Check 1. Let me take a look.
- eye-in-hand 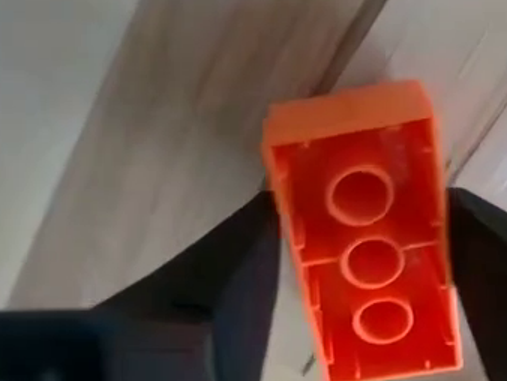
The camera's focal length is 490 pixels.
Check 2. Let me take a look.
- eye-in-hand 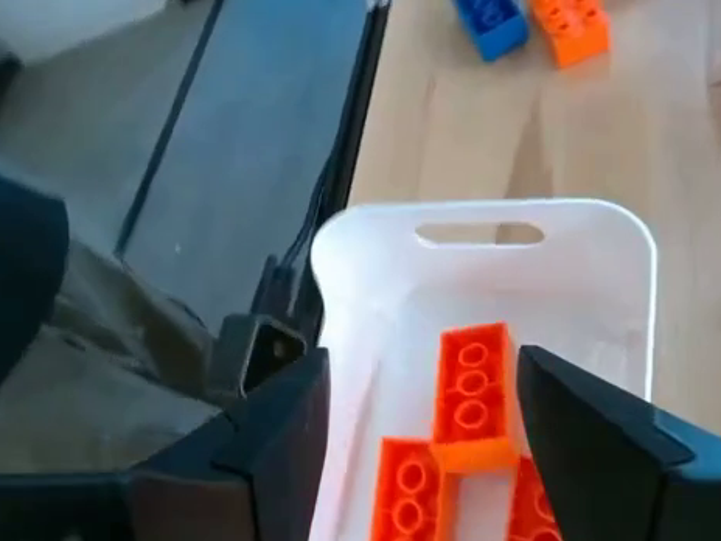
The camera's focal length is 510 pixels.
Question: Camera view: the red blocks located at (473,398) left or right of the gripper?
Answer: right

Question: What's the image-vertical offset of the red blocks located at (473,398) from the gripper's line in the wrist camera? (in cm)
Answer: down: 6.3

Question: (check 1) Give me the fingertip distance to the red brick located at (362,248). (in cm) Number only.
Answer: 1.1

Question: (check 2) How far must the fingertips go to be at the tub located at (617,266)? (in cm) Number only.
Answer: 11.9

